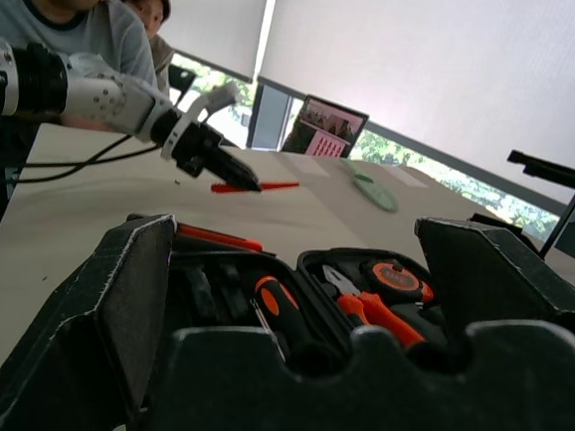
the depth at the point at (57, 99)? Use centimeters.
34.8
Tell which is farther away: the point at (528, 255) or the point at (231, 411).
point at (528, 255)
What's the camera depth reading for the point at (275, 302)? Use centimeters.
30.5
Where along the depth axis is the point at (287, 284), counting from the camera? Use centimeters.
33.8
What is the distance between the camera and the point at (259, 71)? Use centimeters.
163.1
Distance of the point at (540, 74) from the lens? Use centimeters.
82.8
